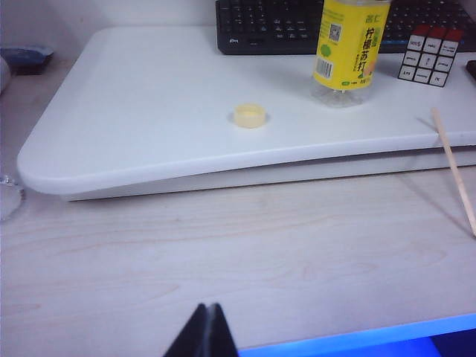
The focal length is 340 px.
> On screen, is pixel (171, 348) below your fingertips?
Yes.
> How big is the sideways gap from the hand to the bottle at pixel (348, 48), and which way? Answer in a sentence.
That's 11.4 cm right.
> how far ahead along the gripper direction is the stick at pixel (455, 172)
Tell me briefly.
About 14.6 cm.
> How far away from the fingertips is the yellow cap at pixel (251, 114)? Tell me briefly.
Around 19.2 cm to the yellow cap at pixel (251, 114).
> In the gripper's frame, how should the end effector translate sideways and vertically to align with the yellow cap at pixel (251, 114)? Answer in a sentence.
To line the gripper up with the yellow cap at pixel (251, 114) in its own frame, it should move 1.9 cm right and 8.1 cm up.
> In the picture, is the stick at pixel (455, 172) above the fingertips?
Yes.
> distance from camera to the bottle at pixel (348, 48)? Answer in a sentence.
I'd estimate 33.7 cm.
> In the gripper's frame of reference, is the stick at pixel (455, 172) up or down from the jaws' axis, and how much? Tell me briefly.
Should be 3.5 cm up.
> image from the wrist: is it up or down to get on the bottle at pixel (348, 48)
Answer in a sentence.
Shift up.
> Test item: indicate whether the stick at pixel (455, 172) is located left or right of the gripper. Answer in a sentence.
For the stick at pixel (455, 172), it's right.
